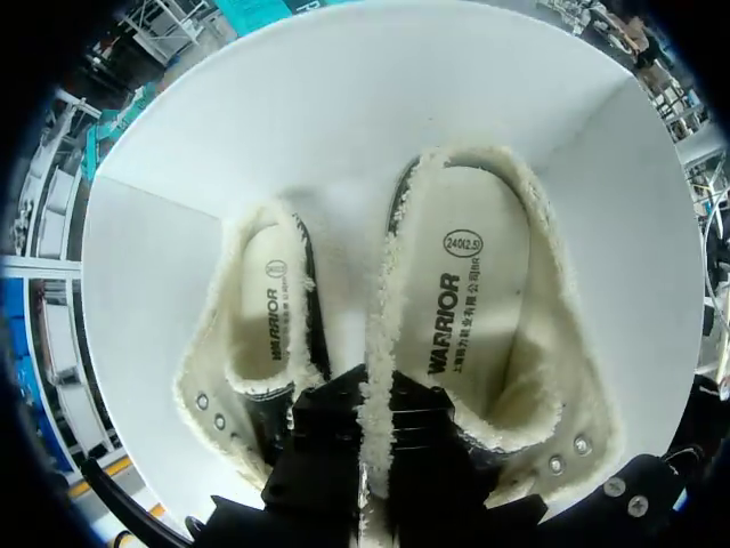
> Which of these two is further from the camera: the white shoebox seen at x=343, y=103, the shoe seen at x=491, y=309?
That's the shoe.
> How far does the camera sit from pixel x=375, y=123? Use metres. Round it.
It's 0.11 m away.
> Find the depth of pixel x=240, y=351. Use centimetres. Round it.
It's about 13 cm away.
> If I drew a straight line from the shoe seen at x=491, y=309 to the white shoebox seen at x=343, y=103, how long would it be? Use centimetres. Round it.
Roughly 13 cm.
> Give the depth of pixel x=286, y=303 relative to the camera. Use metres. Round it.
Estimated at 0.15 m.
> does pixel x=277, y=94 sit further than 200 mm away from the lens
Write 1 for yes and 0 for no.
0
